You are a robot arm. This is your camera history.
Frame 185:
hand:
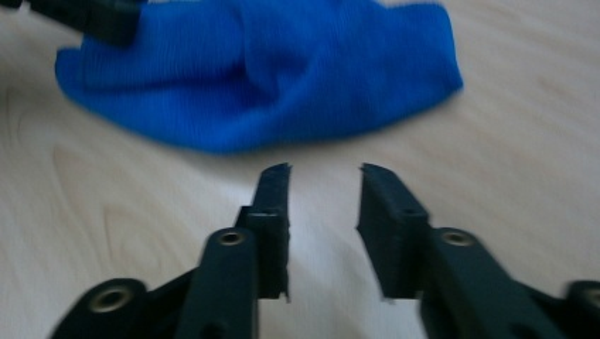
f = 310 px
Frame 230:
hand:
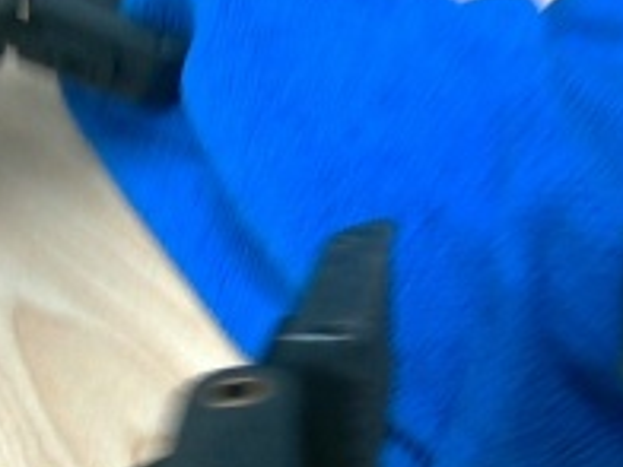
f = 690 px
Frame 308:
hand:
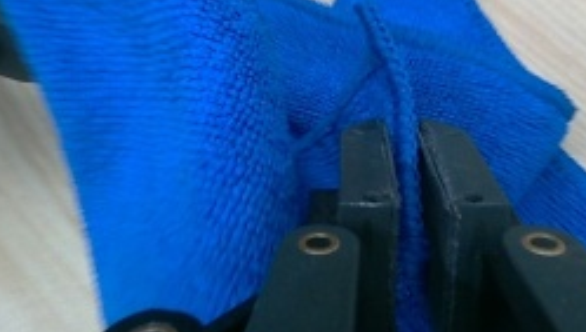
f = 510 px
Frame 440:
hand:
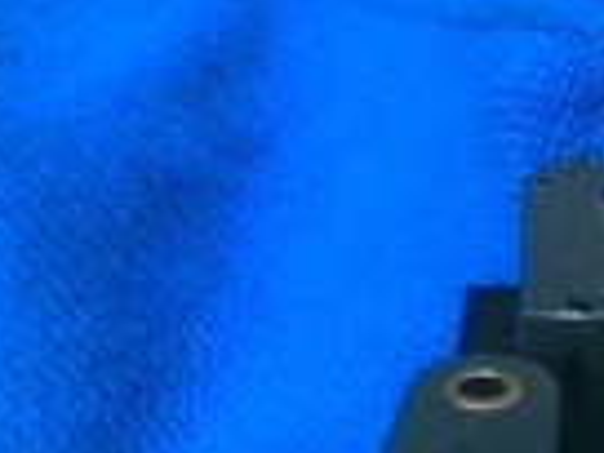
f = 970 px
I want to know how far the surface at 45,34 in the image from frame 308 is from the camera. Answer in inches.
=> 4.2 in
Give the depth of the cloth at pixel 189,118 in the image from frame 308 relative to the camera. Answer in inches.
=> 3.9 in
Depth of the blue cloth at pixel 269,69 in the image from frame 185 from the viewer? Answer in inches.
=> 7.1 in
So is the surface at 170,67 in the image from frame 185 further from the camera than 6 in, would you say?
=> yep
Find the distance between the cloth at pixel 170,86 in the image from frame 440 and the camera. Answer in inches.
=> 6.8 in
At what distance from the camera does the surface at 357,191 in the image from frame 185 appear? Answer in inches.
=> 5.9 in
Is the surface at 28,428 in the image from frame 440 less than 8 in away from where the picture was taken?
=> yep
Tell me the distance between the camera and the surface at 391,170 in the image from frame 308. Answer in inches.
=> 3.4 in
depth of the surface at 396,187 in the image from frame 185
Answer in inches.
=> 3.4 in
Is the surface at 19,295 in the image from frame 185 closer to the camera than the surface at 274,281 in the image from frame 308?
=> nope
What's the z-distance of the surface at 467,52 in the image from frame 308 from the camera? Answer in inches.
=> 5.4 in
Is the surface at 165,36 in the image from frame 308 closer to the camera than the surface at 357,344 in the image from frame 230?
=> nope
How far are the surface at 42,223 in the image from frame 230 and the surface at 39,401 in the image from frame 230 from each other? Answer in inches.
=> 2.2 in
